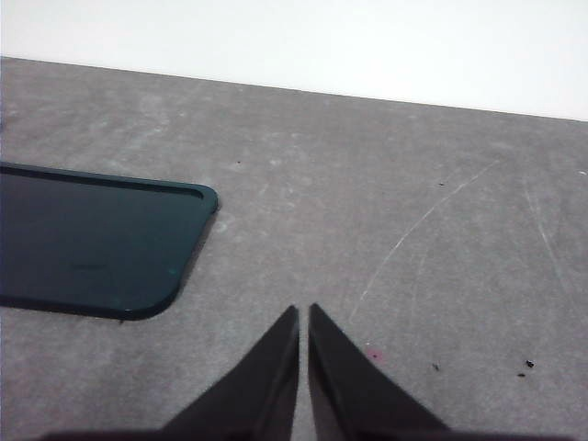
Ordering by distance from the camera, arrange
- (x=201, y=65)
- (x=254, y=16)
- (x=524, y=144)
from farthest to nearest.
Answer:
(x=201, y=65) → (x=254, y=16) → (x=524, y=144)

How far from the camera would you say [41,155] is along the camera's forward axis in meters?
0.423

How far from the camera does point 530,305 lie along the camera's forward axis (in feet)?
0.993

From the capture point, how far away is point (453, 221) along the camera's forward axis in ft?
1.276

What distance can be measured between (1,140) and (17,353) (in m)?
0.308

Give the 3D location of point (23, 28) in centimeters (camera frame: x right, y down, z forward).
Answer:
(-44.1, -30.4, 65.6)

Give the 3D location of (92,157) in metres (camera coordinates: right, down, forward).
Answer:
(-0.215, -0.064, 0.429)

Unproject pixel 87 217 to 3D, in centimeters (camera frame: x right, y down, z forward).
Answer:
(-17.3, -0.2, 33.8)

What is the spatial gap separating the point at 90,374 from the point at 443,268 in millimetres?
253

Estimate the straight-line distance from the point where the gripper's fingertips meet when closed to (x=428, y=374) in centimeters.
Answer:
15.5

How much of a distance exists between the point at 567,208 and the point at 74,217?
0.469 metres

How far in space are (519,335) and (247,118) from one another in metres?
0.414

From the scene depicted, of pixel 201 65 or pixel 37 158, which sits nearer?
pixel 37 158

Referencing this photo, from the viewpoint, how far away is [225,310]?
0.273 m

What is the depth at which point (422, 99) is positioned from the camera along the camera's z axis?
67.3 cm

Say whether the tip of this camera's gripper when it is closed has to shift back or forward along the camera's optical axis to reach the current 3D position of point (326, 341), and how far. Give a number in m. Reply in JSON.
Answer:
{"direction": "back", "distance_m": 0.026}

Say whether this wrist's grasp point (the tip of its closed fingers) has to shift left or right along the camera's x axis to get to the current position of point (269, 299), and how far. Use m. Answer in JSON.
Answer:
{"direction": "left", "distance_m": 0.023}

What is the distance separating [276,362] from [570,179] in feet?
1.710

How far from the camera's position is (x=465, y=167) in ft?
1.619

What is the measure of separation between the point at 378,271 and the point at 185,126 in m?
0.324

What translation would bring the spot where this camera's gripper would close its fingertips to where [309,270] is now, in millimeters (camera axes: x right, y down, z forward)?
(5, 9, 190)

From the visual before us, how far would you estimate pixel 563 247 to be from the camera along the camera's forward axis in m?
0.370

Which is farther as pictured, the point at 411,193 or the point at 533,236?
the point at 411,193

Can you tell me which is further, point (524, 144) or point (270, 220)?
point (524, 144)

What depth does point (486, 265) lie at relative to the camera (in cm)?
33.8

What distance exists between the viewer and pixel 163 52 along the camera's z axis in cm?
66.2

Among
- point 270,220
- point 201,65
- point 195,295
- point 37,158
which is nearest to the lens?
point 195,295
